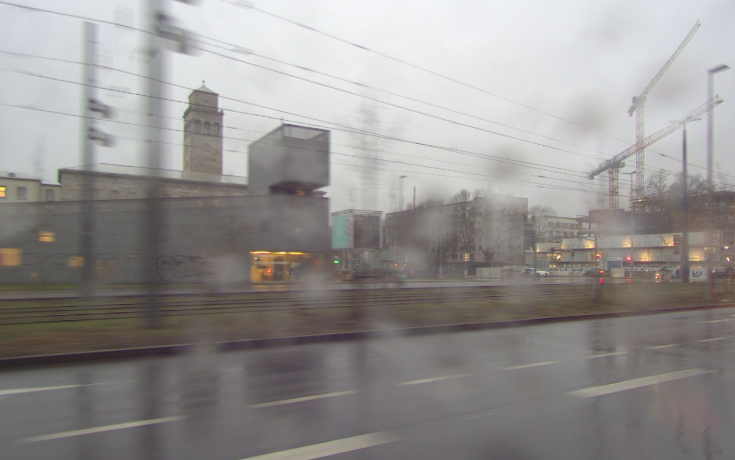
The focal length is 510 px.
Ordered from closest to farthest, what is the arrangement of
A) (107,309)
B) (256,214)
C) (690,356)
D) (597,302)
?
(690,356), (107,309), (597,302), (256,214)

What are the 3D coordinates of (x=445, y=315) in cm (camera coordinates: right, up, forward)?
(179, -192, 1194)

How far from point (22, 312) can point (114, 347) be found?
6.35 m

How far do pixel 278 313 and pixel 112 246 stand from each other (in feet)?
97.2

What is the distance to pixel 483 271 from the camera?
56.3 m

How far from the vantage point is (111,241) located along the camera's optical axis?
120 feet

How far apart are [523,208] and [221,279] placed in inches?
819

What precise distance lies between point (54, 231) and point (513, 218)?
31.4 metres

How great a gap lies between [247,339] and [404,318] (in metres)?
4.32

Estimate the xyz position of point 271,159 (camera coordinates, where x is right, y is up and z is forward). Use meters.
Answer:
(-8.88, 6.19, 46.35)

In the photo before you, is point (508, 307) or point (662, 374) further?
point (508, 307)

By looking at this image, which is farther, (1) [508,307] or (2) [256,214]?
(2) [256,214]

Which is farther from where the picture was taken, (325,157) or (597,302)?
(325,157)

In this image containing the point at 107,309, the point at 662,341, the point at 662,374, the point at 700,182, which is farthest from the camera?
the point at 700,182

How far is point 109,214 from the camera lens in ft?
120

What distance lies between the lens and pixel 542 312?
13.4 metres

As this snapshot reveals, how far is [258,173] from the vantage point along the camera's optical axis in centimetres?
4904

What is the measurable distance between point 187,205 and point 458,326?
109ft

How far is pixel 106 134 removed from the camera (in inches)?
726

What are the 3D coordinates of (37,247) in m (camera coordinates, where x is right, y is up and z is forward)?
(-23.18, -1.12, 33.86)

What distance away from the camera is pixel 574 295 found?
65.1ft

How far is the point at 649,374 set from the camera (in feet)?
23.1

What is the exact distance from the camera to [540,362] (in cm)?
765
